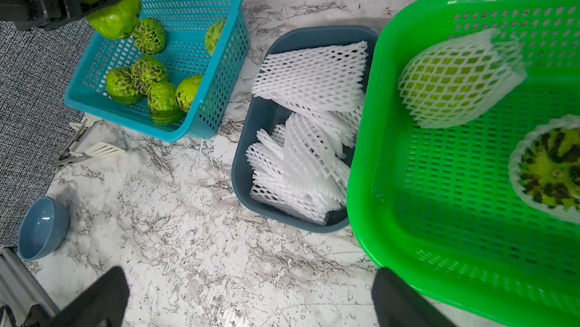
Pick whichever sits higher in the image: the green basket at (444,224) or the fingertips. the green basket at (444,224)
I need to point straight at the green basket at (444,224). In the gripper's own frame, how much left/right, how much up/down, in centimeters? 20.6 cm right; 11.0 cm down
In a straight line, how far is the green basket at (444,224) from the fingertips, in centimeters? 27.6 cm
